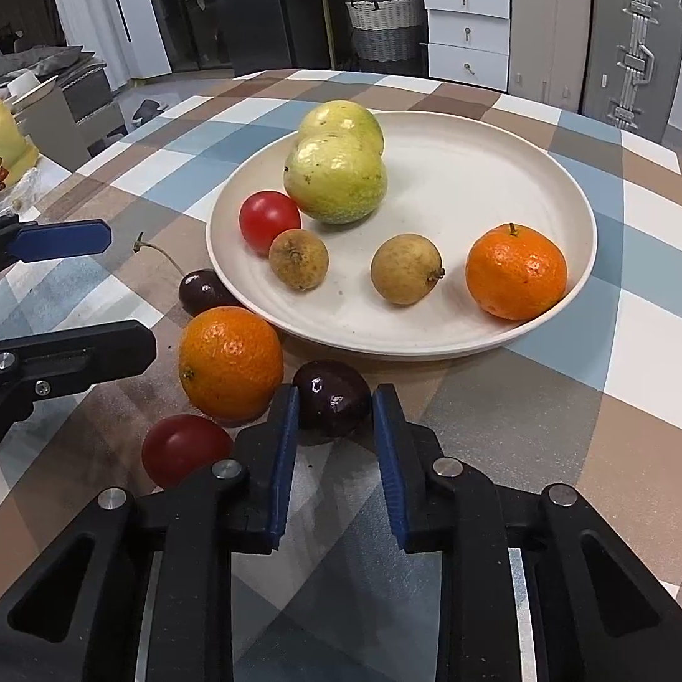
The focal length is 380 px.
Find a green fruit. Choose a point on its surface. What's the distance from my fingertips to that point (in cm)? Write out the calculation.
Where the fingertips would meet: at (337, 408), depth ≈ 12.9 cm
Green fruit: at (334, 177), depth ≈ 20.6 cm
Ahead = object depth - fingertip depth = 20.6 - 12.9 = 7.7 cm
Right of the fingertips ≈ -0.1 cm
Down from the fingertips ≈ -10.7 cm
Distance = √(ahead² + right² + down²) = √(7.7² + (-0.1)² + (-10.7)²) = 13.2 cm
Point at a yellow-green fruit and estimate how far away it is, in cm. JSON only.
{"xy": [338, 115], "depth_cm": 24.3}
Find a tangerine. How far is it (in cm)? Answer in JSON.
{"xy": [514, 269], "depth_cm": 15.7}
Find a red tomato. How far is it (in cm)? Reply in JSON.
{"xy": [179, 444], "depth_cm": 12.7}
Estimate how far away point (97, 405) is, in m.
0.18
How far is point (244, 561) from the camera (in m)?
0.13
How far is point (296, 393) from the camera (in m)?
0.12
